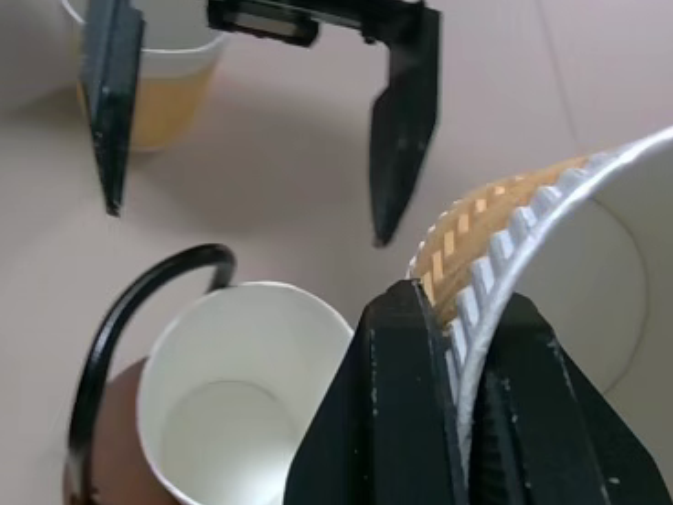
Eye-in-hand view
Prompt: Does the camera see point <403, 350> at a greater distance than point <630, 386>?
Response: Nope

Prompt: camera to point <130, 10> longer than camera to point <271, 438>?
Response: Nope

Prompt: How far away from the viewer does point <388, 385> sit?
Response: Depth: 6.7 centimeters.

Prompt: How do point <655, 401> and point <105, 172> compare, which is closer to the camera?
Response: The closer one is point <655, 401>.

